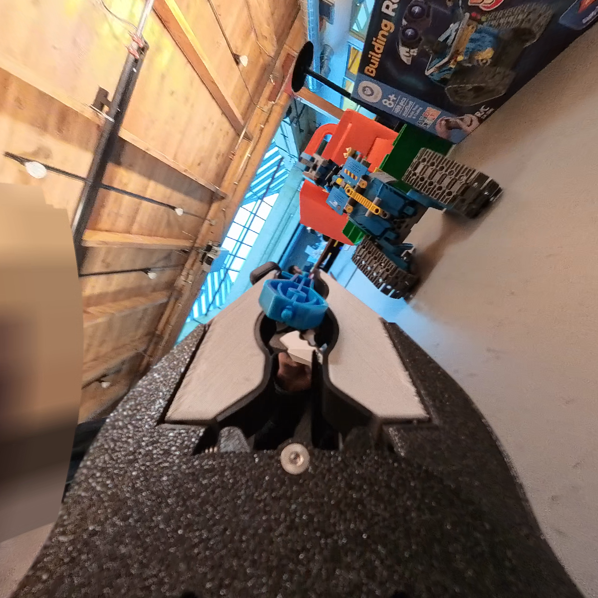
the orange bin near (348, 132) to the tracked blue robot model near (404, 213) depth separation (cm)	43.6
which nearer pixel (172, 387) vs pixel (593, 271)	pixel (172, 387)
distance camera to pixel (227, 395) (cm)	6.8
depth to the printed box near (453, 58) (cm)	33.5
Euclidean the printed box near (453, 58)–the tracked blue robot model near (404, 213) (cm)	23.9
